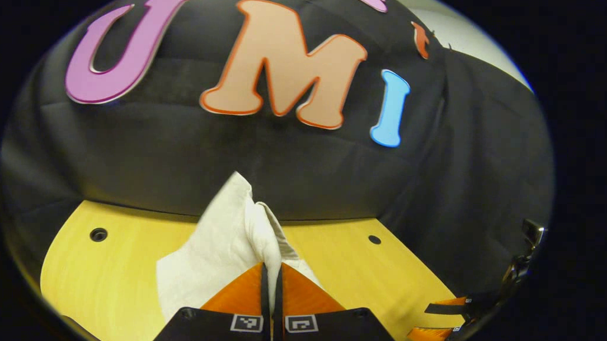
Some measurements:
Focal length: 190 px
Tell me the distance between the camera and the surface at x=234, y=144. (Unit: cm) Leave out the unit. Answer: 34.2
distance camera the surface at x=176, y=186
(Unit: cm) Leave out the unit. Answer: 33.5
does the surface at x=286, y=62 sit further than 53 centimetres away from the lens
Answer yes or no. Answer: no
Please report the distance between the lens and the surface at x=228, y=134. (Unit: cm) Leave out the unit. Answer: 32.5
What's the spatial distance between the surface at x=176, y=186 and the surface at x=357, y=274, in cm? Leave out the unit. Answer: 49.7
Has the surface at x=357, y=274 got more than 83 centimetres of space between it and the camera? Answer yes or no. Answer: no
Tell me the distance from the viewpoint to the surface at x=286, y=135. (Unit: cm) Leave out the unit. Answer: 37.8
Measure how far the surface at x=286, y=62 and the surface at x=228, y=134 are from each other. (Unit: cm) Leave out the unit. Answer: 19.0
